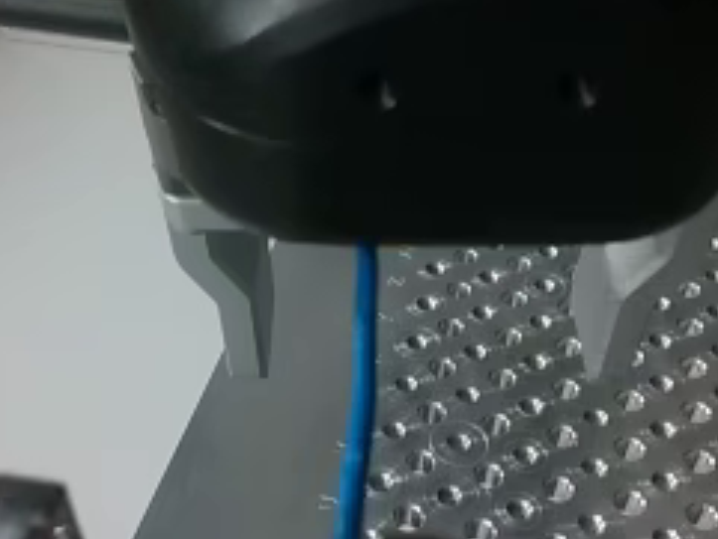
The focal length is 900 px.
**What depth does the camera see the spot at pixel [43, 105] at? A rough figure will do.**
68 inches

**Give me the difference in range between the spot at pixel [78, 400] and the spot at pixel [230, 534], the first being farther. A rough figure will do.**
36 inches

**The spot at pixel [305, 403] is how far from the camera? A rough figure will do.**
11 inches

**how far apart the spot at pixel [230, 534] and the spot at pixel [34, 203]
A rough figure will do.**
53 inches

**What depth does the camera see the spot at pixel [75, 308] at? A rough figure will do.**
51 inches

